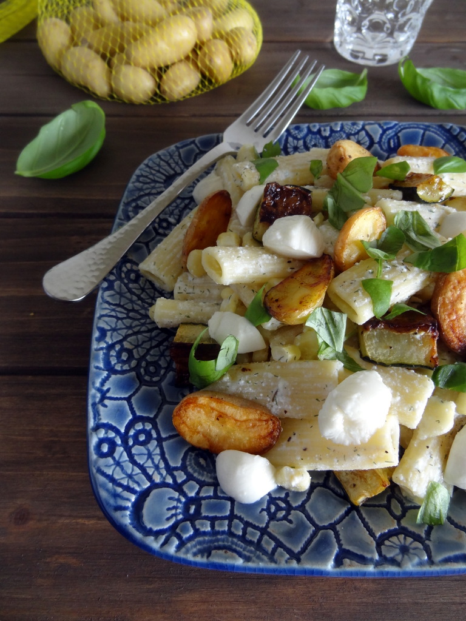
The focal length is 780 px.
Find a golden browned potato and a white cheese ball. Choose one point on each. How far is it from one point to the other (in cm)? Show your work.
Golden browned potato: pixel (226, 423), depth ≈ 28.8 cm
White cheese ball: pixel (355, 409), depth ≈ 26.9 cm
Offset across the image ≈ 4.5 cm
Depth offset = 28.8 − 26.9 = 1.9 cm
Total distance = √(offset across the image² + depth offset²) = √(4.5² + 1.9²) = 4.9 cm
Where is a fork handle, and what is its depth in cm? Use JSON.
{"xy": [121, 240], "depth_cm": 35.2}
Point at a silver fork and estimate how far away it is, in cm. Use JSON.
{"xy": [233, 136], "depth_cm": 40.2}
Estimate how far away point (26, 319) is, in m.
0.38
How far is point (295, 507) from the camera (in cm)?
28.4
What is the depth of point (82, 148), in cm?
43.5
